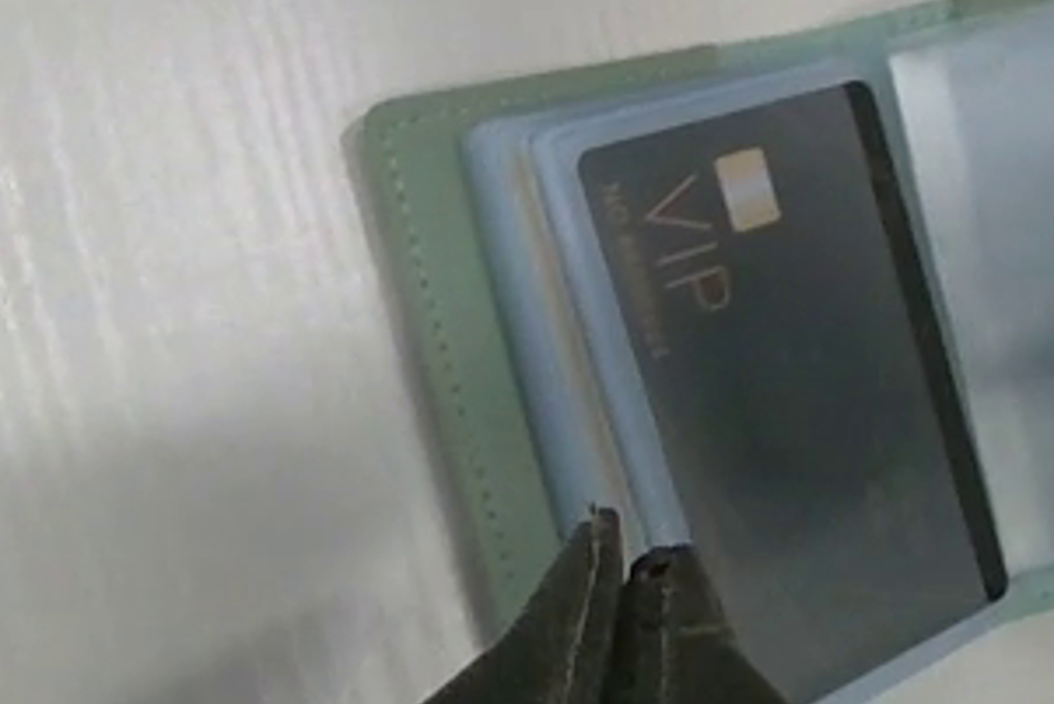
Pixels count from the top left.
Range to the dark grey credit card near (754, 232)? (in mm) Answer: 199 millimeters
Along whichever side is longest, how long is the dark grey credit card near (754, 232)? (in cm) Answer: 8.4 centimeters
